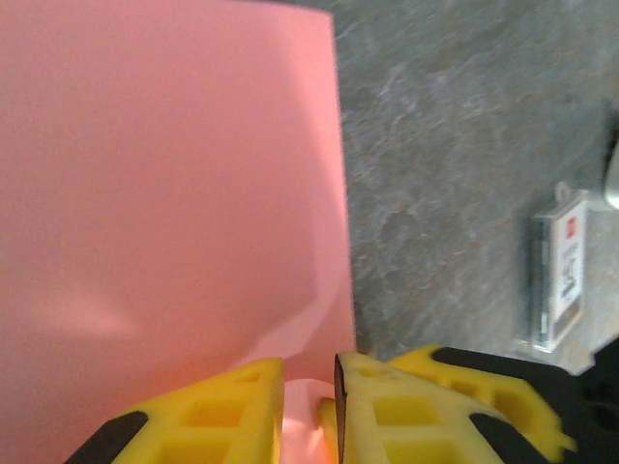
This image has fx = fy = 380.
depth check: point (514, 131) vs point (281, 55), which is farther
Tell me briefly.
Of point (514, 131) and point (281, 55), the one farther from the camera is point (514, 131).

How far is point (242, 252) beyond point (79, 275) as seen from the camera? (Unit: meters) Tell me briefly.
From the viewpoint, point (242, 252) is farther than point (79, 275) by approximately 0.022 m.

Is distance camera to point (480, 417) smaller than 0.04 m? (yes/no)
no

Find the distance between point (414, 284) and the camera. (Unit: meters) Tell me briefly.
The estimated depth of point (414, 284) from the camera is 0.149 m.

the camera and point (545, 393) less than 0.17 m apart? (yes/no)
yes

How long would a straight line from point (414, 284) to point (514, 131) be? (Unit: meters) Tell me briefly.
distance from point (414, 284) to point (514, 131) is roughly 0.099 m

